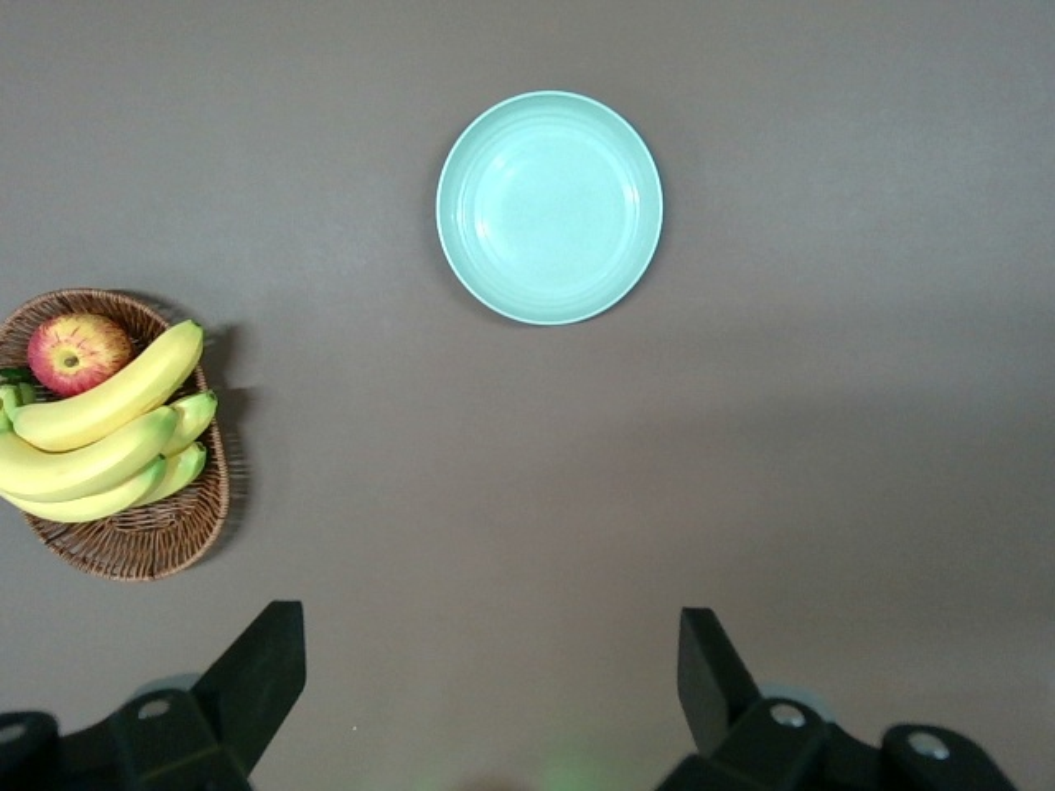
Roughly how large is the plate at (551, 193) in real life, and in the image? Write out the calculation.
Real span ≈ 19.9 cm
Opposite edges: (549, 91), (549, 323)
Apparent span = 323 − 91 = 232 px
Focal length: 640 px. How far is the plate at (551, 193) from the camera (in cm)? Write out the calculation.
Distance = focal length × real span ÷ apparent span = 640 × 19.9 ÷ 232 = 54.9 cm
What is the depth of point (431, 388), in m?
0.611
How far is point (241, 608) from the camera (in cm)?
65.4
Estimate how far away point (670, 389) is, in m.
0.613
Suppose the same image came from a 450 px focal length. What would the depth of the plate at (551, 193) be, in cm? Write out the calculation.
Distance = focal length × real span ÷ apparent span = 450 × 19.9 ÷ 232 = 38.6 cm
